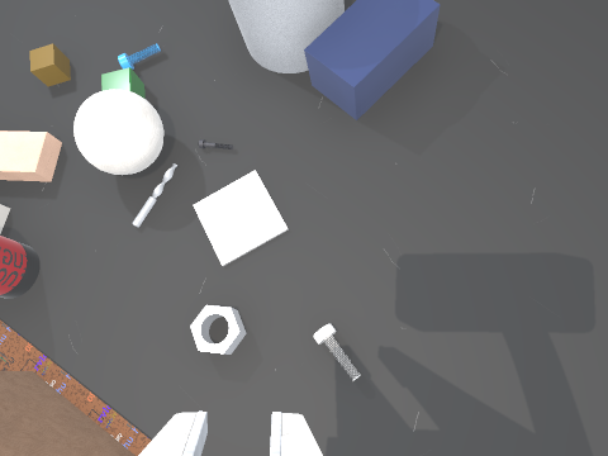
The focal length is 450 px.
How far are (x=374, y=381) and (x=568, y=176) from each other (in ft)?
0.660

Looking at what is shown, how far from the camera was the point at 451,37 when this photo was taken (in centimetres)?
37.6

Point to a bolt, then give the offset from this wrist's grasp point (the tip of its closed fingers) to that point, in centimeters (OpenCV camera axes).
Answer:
(336,348), offset (3.7, 3.6, 20.0)

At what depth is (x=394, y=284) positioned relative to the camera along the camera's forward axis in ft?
1.060

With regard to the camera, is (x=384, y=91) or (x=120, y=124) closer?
(x=120, y=124)

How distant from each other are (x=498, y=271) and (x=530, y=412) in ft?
0.297

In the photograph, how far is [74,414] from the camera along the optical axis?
111.5 cm

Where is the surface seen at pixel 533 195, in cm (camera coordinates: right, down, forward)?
(16.5, -2.3, 32.7)

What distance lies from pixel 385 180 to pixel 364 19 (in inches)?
4.76

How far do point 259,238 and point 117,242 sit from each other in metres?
0.120

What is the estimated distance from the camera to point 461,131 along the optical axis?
350 millimetres

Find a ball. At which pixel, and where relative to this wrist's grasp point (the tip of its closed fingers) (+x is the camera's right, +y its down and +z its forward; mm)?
(118, 132), offset (-120, -115, 220)

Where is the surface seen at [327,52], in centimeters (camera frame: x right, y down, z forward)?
(1.7, -13.0, 33.5)

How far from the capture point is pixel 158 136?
1.156 ft

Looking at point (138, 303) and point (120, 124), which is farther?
point (138, 303)

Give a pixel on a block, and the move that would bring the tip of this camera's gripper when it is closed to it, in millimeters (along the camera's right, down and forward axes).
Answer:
(370, 50), offset (63, -175, 223)

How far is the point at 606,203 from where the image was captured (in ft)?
1.044

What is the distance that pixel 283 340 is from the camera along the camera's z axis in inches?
12.72

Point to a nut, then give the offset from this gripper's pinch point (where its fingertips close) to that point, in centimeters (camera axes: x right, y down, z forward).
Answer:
[204,327], offset (-5.7, 2.6, 21.8)

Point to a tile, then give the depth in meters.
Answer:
(240,218), 0.353 meters

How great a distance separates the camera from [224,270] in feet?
1.133

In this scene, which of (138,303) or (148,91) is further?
(148,91)
